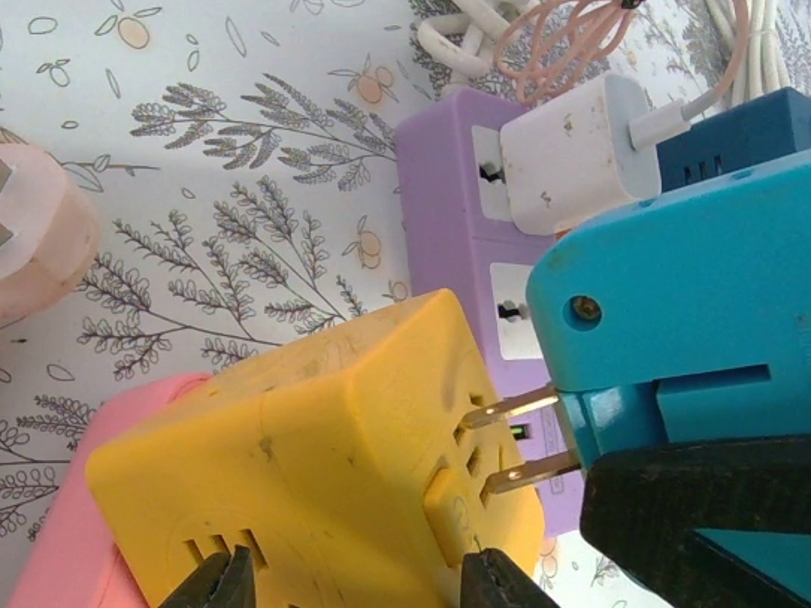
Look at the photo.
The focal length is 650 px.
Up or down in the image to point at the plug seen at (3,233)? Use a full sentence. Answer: The gripper, to aim squarely at the plug seen at (3,233), must move in the image up.
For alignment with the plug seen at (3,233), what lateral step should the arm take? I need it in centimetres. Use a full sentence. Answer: The lateral shift required before the jaws line up with the plug seen at (3,233) is 7.2 cm to the left.
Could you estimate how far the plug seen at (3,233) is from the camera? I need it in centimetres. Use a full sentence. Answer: The plug seen at (3,233) sits 13.1 cm from the camera.
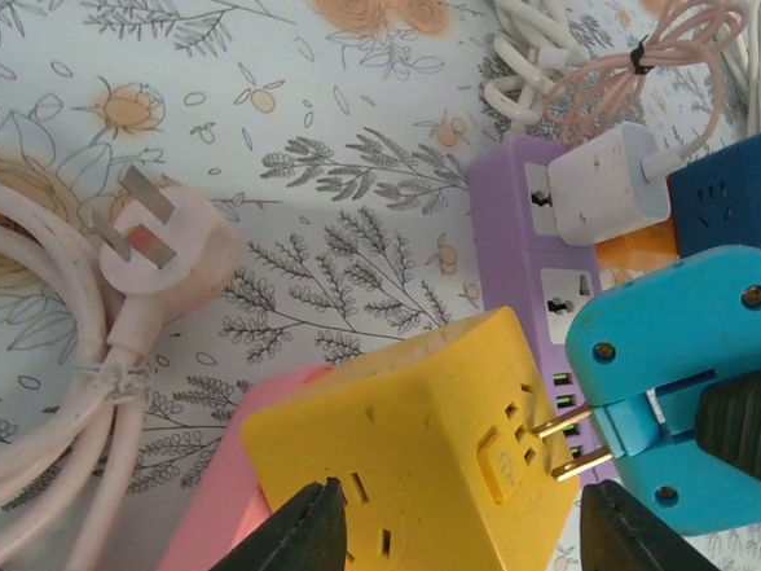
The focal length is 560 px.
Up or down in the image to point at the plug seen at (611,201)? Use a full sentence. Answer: The gripper, to aim squarely at the plug seen at (611,201), must move in the image up.
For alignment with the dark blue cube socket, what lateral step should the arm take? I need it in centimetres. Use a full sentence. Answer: The lateral shift required before the jaws line up with the dark blue cube socket is 14.6 cm to the right.
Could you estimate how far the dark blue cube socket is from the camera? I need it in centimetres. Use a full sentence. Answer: The dark blue cube socket sits 28.2 cm from the camera.
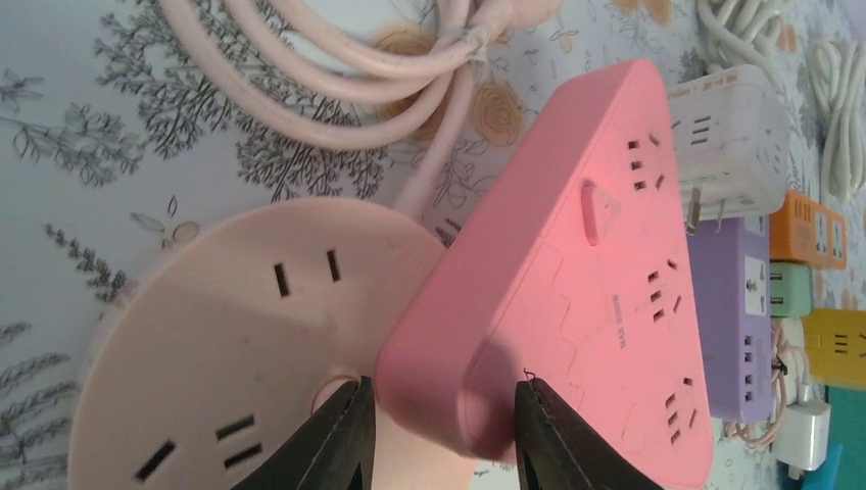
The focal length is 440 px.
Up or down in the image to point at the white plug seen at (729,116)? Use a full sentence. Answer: The gripper, to aim squarely at the white plug seen at (729,116), must move in the image up.
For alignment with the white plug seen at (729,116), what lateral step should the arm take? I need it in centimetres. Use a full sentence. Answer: The lateral shift required before the jaws line up with the white plug seen at (729,116) is 13.5 cm to the right.
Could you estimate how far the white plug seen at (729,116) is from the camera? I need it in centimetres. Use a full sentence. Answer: The white plug seen at (729,116) sits 20.6 cm from the camera.
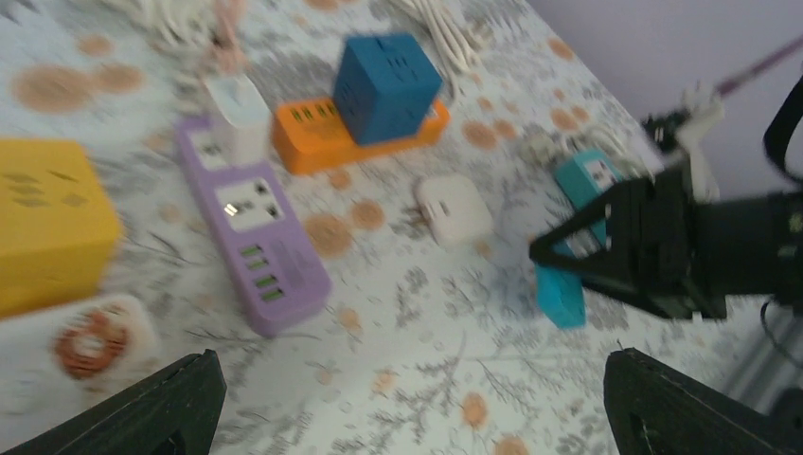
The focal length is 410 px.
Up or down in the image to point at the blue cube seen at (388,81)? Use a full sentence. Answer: The gripper, to aim squarely at the blue cube seen at (388,81), must move in the image up.
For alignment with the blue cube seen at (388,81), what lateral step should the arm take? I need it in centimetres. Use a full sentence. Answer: The lateral shift required before the jaws line up with the blue cube seen at (388,81) is 1.5 cm to the left.
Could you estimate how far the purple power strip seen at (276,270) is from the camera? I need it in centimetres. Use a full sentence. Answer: The purple power strip sits 25.1 cm from the camera.
